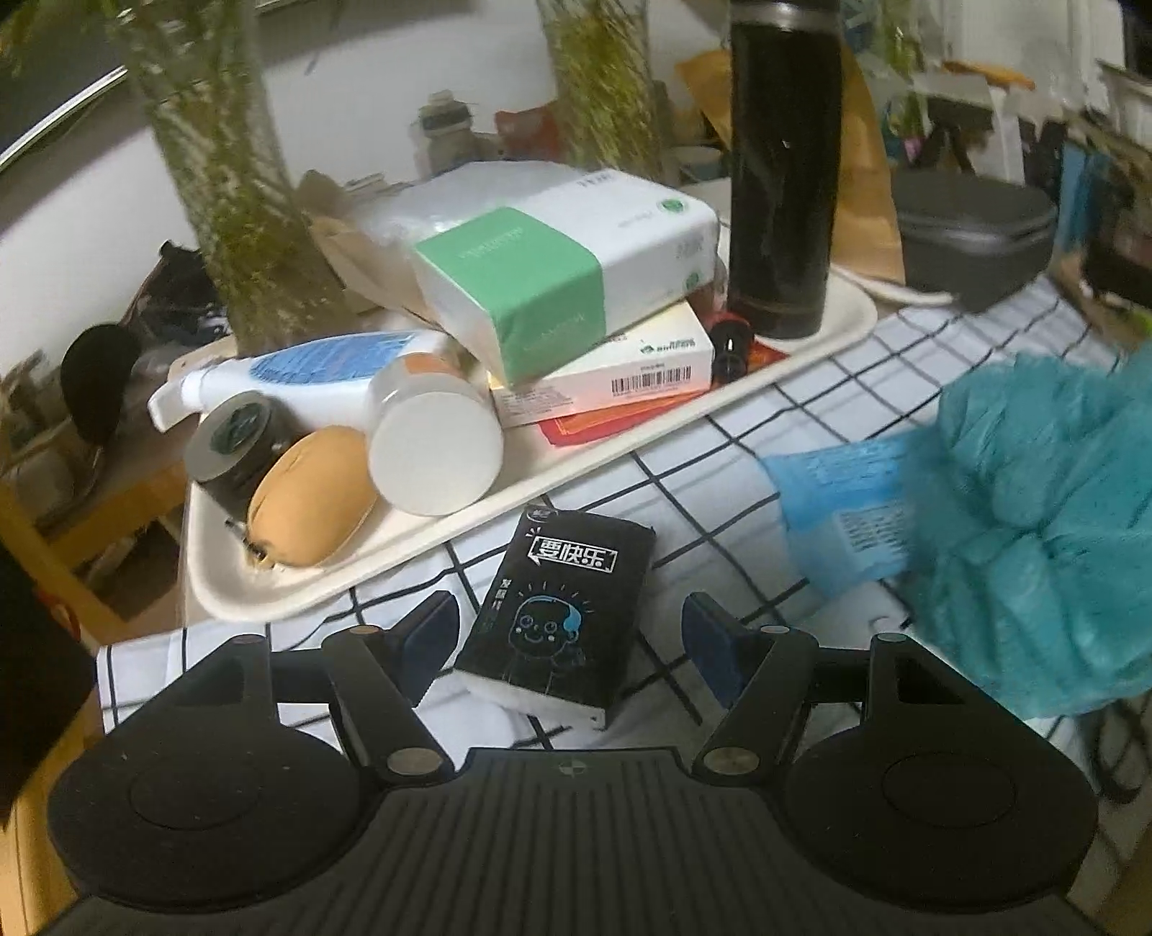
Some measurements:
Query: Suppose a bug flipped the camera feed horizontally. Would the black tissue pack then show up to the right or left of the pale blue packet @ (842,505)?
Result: right
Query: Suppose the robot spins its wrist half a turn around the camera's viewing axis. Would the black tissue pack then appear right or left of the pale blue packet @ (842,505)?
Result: right
